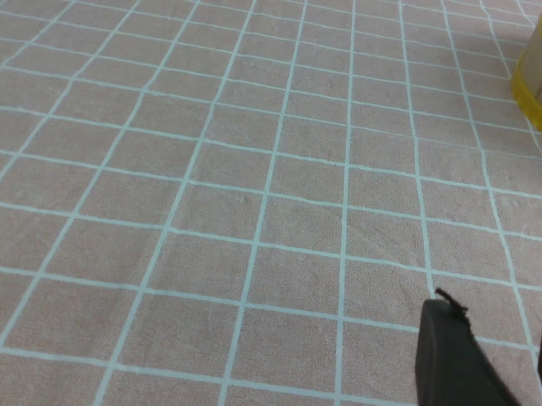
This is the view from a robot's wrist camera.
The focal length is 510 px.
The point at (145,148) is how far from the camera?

0.321 m

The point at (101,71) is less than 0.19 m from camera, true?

no

